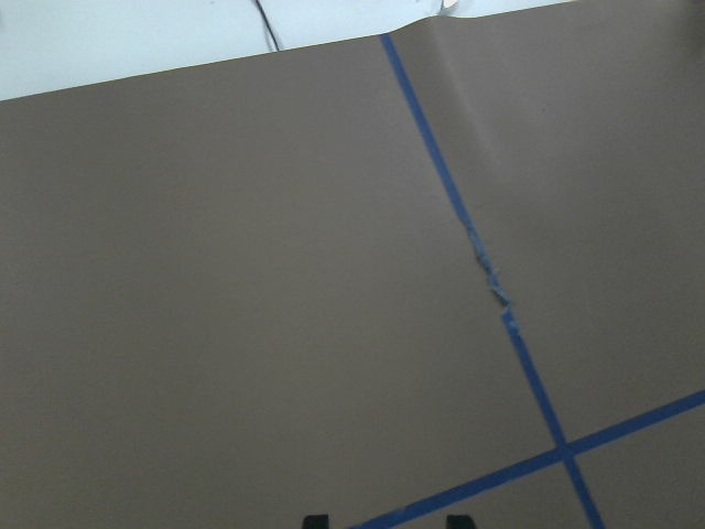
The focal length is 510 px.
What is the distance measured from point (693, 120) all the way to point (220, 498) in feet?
1.787

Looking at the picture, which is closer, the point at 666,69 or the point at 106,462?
the point at 106,462

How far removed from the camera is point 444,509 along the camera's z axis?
363 millimetres

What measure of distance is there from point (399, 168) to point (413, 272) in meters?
0.096

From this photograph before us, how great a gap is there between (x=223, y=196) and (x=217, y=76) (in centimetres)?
11.7

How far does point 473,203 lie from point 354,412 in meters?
0.204

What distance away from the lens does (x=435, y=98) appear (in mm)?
473

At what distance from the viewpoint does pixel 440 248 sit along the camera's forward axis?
427 mm

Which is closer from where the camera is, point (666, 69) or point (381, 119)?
point (381, 119)

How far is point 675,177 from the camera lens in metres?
0.479

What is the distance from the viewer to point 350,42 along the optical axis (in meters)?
0.481

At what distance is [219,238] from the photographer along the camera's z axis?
405 millimetres

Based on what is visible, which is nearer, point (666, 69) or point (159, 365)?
point (159, 365)

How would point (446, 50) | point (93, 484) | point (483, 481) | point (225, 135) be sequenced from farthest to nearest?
point (446, 50), point (225, 135), point (483, 481), point (93, 484)

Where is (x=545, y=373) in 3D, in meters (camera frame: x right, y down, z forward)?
(0.152, 0.083, 0.403)

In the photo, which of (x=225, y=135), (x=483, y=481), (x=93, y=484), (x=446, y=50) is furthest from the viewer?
(x=446, y=50)

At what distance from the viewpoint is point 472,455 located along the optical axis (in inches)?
14.81

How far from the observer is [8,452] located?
1.115ft

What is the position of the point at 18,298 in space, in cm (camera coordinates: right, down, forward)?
(-24.3, 2.2, 37.1)

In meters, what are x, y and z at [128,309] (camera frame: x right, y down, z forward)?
(-0.166, 0.031, 0.379)

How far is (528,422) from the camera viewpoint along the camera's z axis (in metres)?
0.389

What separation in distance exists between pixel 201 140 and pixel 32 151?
0.131 meters

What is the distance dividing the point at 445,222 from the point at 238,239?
0.173 metres
